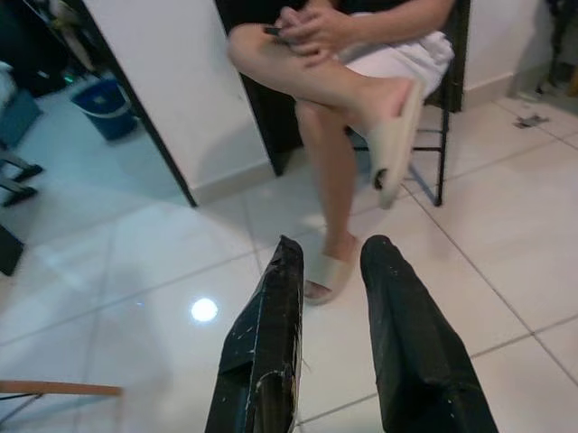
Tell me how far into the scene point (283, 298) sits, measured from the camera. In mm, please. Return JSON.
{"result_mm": 74}

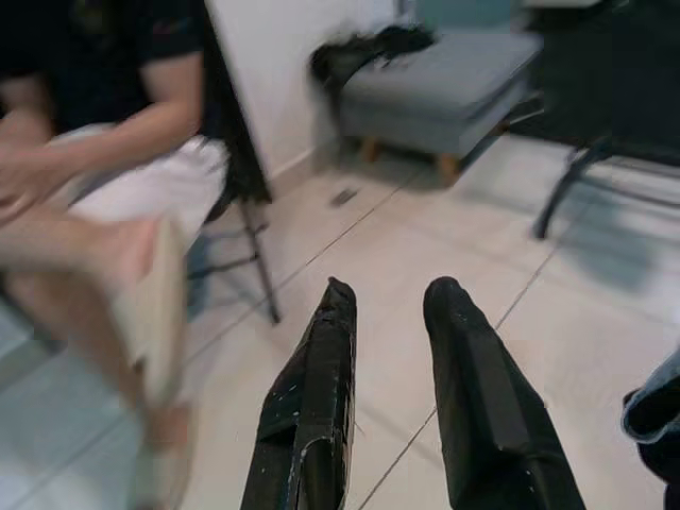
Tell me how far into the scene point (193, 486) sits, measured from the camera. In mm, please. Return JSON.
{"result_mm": 844}

